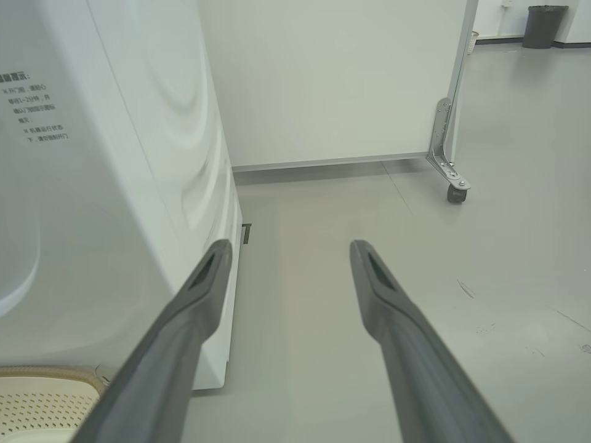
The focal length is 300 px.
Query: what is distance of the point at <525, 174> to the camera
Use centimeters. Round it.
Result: 96 cm or so.
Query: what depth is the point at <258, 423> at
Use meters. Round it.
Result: It's about 0.43 m away.
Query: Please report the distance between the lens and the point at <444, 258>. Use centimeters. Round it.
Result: 69 cm, roughly.
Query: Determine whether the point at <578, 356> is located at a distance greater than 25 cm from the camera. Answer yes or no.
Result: yes
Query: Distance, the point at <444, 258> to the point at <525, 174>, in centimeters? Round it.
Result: Just about 52 cm.
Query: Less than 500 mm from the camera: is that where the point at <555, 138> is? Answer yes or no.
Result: no
